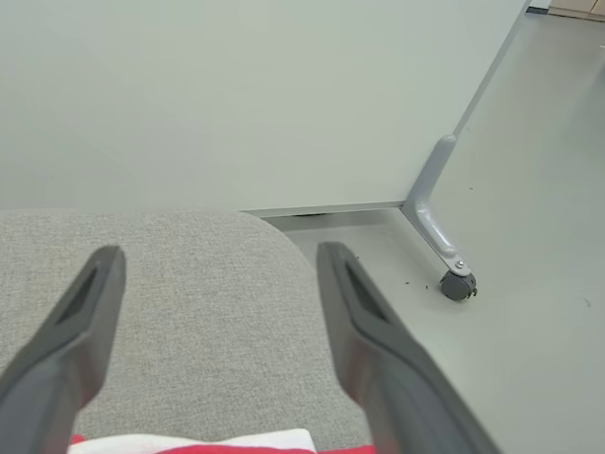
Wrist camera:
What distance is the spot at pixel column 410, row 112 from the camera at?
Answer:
86.1 cm from the camera.
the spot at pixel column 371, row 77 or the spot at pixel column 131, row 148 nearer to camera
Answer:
The closer one is the spot at pixel column 131, row 148.
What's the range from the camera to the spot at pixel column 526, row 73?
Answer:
Estimated at 214.7 cm.
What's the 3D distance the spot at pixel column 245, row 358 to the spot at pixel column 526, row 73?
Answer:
Best guess: 218.8 cm.
